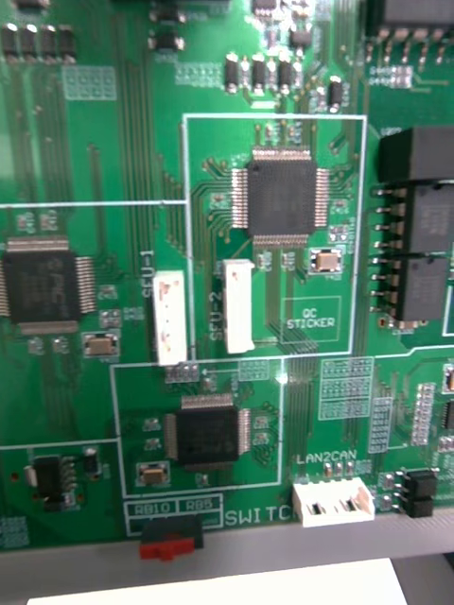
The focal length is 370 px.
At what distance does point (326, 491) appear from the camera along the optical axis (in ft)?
0.209

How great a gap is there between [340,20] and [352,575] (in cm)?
29.4

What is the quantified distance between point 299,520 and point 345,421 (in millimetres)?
21

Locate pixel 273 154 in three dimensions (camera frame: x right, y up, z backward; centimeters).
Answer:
(0.7, 2.0, -5.1)

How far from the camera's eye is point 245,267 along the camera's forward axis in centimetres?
5.1

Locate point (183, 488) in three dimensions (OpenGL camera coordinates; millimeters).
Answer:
(-6, -31, -62)

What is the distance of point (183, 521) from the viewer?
0.062 metres

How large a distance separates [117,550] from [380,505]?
1.87 inches

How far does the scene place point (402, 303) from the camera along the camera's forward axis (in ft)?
0.176

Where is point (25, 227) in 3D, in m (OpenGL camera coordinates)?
(-0.026, 0.010, -0.050)

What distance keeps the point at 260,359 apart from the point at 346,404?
0.056 feet

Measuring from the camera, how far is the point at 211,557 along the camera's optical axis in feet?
0.218

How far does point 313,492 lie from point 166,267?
0.046 metres

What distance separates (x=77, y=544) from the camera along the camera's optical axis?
63 mm

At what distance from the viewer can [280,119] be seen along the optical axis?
5.0 cm

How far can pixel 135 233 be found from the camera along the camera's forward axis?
5.1 cm

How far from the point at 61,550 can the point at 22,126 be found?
0.067m

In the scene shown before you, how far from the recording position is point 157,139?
0.049 metres
